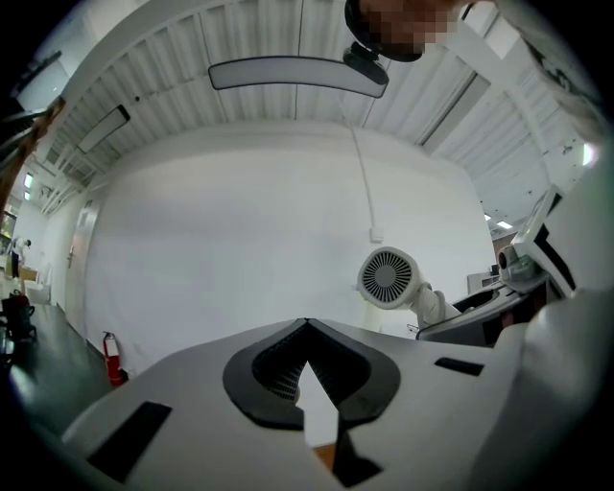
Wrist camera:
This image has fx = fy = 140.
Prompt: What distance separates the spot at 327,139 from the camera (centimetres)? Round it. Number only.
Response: 111

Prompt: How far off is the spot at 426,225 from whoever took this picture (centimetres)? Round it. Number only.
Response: 96

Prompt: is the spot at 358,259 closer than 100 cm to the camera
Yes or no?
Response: Yes

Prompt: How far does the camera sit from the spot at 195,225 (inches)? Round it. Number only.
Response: 33

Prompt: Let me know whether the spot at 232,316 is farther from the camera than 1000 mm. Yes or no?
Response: No

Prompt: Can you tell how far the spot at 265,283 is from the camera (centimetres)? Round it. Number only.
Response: 78

